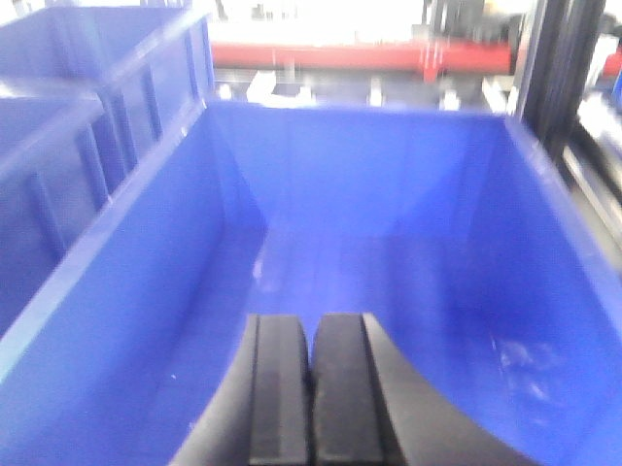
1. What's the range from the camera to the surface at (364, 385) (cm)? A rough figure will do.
9 cm
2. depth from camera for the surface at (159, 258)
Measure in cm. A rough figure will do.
42 cm
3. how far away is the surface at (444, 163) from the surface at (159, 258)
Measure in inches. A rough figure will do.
13 in
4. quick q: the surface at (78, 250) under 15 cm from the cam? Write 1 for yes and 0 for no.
0
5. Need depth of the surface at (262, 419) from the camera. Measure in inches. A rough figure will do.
3 in
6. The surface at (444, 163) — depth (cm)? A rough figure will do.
55 cm
